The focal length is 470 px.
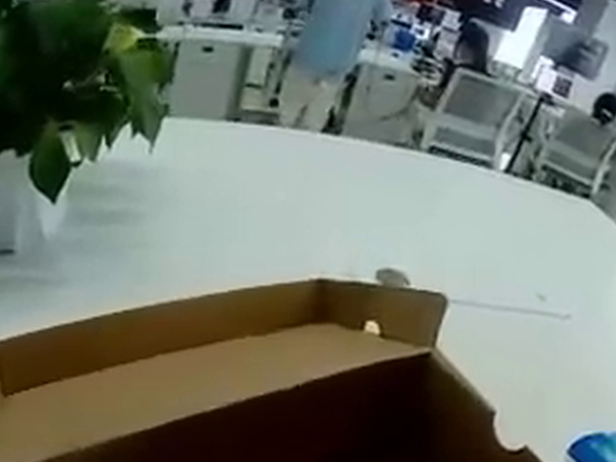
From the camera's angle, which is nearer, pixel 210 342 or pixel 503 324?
pixel 210 342

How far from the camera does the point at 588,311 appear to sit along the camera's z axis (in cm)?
56.5

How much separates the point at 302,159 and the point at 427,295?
577 millimetres

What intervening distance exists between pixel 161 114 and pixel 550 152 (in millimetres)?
2911

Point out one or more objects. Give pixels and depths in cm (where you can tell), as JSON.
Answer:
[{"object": "open cardboard box", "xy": [242, 458], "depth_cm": 25.1}, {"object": "potted plant", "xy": [30, 90]}]

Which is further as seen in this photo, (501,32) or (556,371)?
(501,32)

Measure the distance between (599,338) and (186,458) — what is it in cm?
52.0

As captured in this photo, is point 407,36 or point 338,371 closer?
point 338,371

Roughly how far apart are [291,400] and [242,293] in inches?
6.06

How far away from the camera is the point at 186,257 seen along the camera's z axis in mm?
518

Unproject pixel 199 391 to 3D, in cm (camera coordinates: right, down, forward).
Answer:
(-6.5, 8.5, 25.3)

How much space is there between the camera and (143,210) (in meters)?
0.607

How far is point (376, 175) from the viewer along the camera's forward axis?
2.812 feet

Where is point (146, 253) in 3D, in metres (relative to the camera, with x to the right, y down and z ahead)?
(-0.185, 0.014, 0.517)

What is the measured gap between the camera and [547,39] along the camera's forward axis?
293.5 centimetres

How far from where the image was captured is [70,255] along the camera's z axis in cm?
49.8

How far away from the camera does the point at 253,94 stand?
3.387 meters

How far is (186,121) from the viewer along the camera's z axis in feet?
3.253
